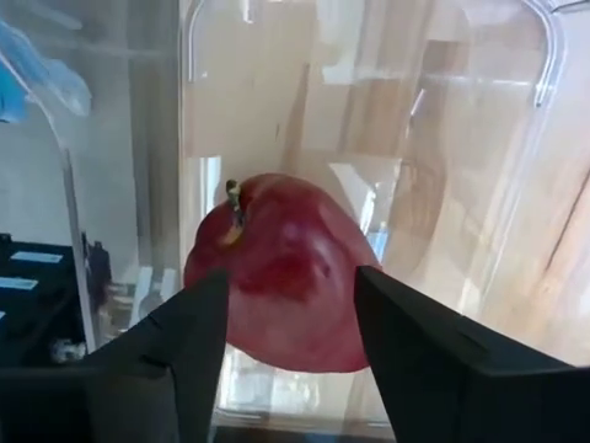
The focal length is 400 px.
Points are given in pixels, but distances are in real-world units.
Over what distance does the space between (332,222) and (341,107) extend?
0.212 ft

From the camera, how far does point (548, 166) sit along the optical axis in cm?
18.8

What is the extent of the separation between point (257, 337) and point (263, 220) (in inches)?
1.58

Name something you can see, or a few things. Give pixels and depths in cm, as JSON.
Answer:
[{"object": "stem", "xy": [232, 202], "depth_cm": 14.2}, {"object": "small red fruit", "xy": [284, 295], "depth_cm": 12.8}]

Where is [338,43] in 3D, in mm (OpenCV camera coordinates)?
(18, -73, 165)

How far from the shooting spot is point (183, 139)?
0.585 feet

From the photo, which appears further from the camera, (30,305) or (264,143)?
(30,305)

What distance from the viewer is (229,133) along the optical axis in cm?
17.8

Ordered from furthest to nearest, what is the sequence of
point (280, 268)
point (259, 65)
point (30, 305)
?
point (30, 305), point (259, 65), point (280, 268)

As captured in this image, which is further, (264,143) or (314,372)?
(264,143)

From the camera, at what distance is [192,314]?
2.94 inches

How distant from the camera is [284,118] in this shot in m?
0.176

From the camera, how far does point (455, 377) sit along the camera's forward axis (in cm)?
6.6

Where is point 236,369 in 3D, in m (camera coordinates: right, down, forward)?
(-0.034, 0.085, 0.228)

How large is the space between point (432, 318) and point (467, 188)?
13.0 centimetres

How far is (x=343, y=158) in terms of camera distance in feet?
0.600

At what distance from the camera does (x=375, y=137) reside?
0.590 feet

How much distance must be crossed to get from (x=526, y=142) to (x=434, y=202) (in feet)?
0.152
